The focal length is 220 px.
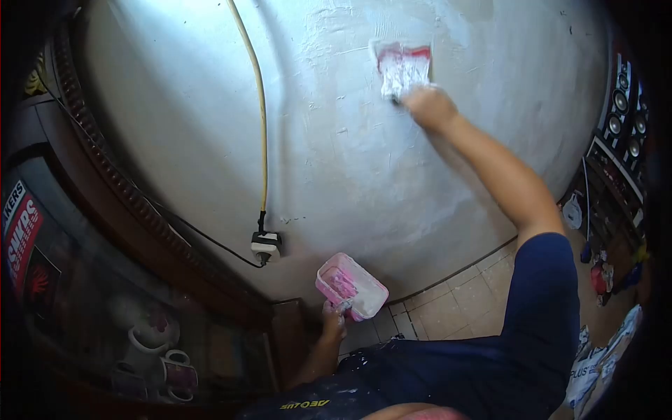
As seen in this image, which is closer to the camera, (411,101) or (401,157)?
(411,101)

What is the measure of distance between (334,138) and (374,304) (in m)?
0.448

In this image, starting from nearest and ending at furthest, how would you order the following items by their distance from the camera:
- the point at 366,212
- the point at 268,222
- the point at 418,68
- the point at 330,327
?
the point at 418,68
the point at 330,327
the point at 268,222
the point at 366,212

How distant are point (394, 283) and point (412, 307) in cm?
49.4

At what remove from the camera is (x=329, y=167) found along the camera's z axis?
0.446m

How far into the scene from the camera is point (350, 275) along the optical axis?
62.0cm

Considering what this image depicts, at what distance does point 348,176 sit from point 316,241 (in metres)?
0.234

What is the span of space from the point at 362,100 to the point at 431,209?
1.498ft

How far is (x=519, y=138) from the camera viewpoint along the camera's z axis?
53.3 cm

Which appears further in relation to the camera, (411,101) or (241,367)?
(241,367)

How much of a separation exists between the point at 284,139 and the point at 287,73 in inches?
4.86

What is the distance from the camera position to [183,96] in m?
0.263

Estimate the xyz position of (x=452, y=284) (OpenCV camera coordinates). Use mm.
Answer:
(894, 599, 1359)

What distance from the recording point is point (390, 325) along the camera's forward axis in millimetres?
1273

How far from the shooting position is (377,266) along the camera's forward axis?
835mm

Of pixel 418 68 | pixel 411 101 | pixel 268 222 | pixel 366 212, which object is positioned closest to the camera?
pixel 411 101

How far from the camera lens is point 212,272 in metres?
0.475

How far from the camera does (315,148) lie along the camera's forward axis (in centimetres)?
40.7

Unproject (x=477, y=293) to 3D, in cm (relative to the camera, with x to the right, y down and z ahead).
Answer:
(111.0, 68.4, 127.2)

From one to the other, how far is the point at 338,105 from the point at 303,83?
0.076 meters

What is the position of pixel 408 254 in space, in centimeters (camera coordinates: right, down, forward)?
(31.7, 21.1, 85.5)

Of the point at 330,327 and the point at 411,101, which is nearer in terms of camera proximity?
the point at 411,101

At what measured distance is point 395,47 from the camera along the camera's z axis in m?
0.296
